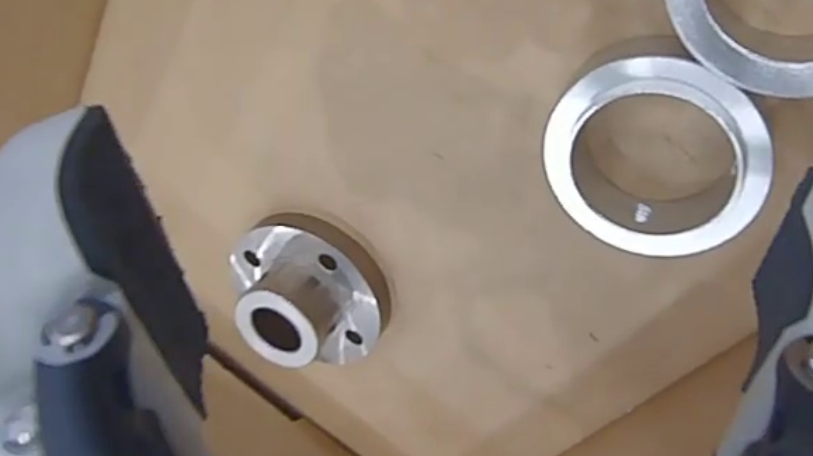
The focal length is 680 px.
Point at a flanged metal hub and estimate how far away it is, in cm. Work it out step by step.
Location: (305, 309)
Edge pixels: (237, 296), (387, 286)
Size in the image = √((387 - 237)² + (296 - 286)²) = 150 px
Actual size ≈ 4.5 cm
Distance from the camera = focal length · actual size / size in the image = 680 · 4.5 / 150 = 20.4 cm
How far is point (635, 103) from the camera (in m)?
0.15
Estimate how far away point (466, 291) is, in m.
0.20
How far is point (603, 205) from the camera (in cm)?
16.0
